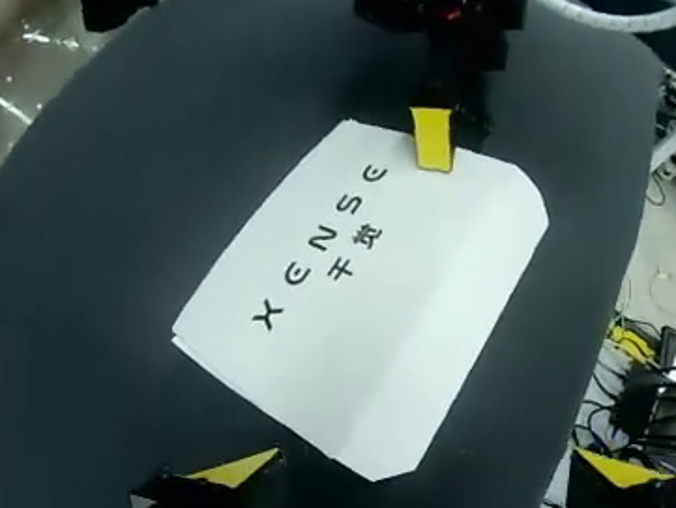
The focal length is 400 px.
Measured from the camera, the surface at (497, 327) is 268 millimetres away.
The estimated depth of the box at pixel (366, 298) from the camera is 203 millimetres.
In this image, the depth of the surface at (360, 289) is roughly 207 millimetres.
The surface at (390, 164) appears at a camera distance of 252 millimetres.
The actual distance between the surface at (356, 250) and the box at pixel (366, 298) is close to 31 millimetres.
